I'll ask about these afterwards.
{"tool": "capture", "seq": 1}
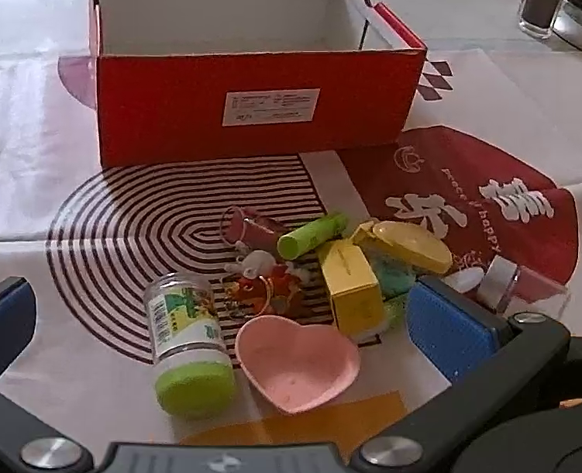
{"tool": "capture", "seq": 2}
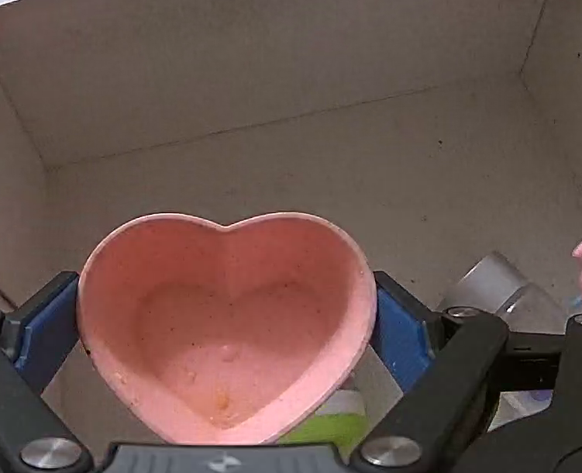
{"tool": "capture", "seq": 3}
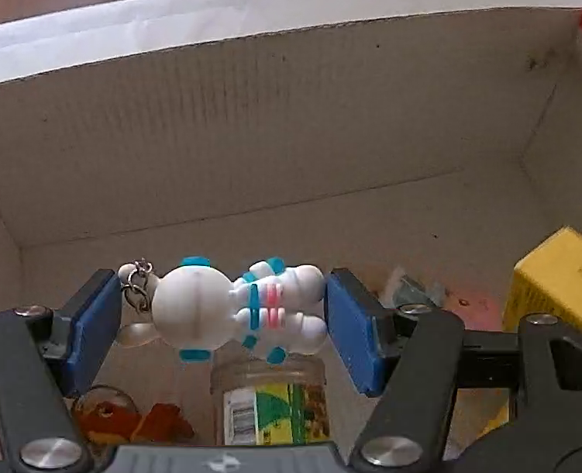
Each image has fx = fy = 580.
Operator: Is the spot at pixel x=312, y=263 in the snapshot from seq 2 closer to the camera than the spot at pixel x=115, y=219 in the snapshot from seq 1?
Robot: Yes.
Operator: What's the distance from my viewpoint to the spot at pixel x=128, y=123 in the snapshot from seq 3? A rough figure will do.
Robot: 21cm.
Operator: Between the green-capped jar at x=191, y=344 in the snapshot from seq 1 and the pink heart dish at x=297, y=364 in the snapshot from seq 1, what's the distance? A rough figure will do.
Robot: 8cm.
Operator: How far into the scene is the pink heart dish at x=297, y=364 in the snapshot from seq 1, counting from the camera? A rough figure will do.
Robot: 36cm.
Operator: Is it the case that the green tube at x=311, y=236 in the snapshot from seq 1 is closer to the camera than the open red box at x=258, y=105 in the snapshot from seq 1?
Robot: Yes.
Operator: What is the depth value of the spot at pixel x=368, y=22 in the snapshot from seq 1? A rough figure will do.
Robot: 54cm.
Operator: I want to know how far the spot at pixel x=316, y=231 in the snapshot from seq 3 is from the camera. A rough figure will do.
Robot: 27cm.
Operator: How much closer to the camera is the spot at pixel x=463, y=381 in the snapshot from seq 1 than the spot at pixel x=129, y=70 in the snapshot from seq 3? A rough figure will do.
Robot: 11cm.
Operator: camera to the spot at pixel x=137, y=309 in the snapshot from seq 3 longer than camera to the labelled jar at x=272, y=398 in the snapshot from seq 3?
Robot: No.
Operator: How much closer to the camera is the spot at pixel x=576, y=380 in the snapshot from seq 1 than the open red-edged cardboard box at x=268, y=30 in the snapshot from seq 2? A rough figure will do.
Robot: 15cm.
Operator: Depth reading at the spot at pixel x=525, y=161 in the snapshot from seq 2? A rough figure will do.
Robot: 28cm.
